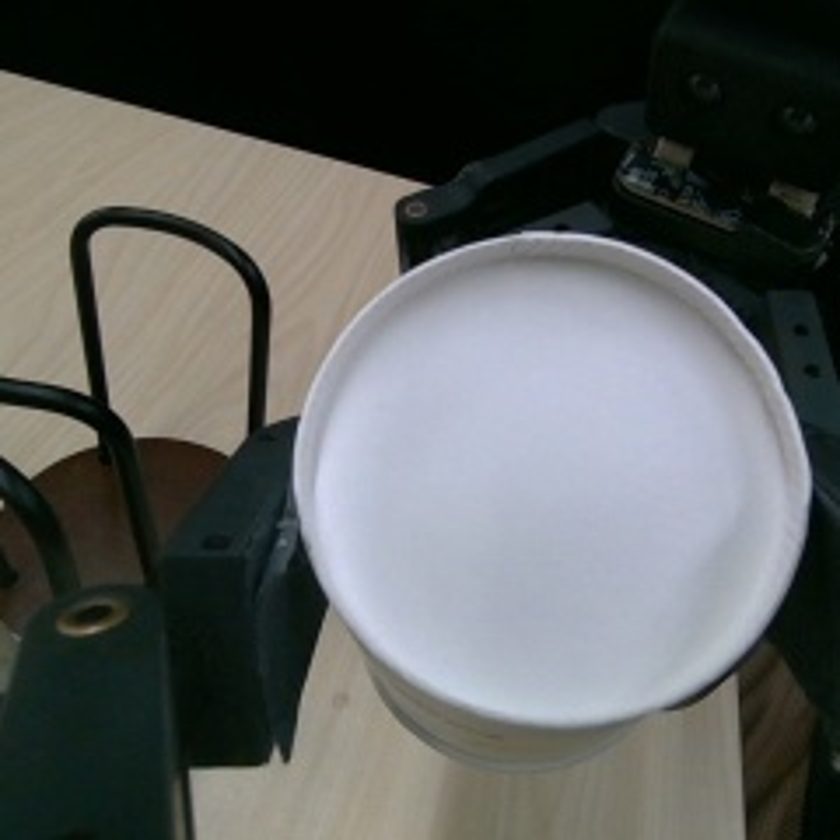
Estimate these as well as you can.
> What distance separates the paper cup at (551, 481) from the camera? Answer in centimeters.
The distance from the camera to the paper cup at (551, 481) is 8.0 cm.
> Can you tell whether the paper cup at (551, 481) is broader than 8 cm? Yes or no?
No
